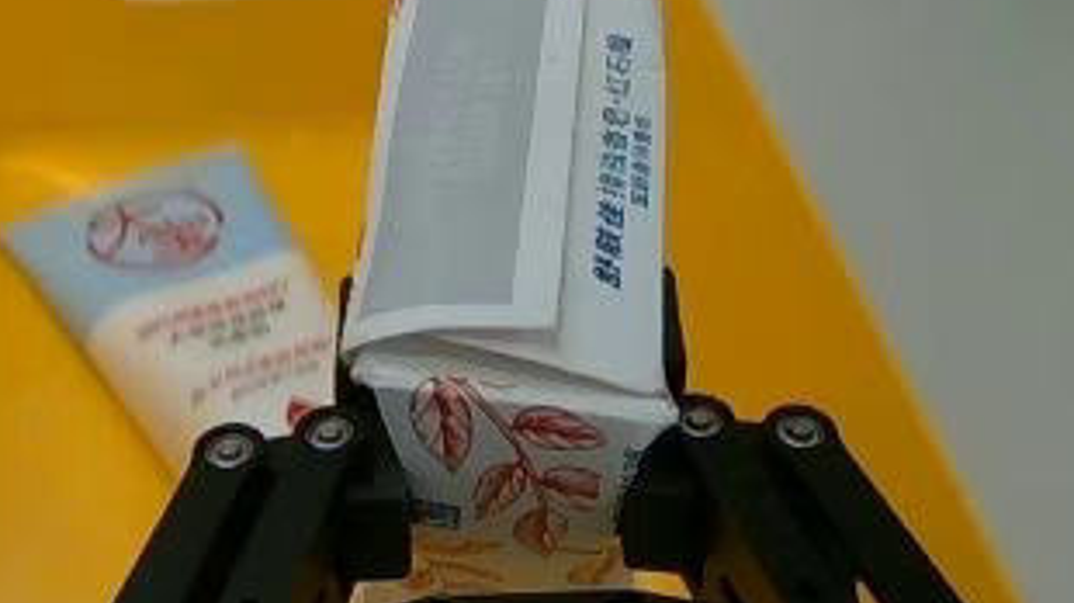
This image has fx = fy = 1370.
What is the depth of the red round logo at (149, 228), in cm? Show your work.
True span ≈ 3.4 cm
Opposite edges: (88, 228), (219, 228)
Span in pixels = 219 − 88 = 131 px
Depth = focal length × true span / span in pixels = 1370 × 3.4 / 131 = 35.6 cm
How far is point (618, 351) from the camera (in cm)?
15.3
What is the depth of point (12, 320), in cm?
34.9
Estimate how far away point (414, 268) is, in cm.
15.5
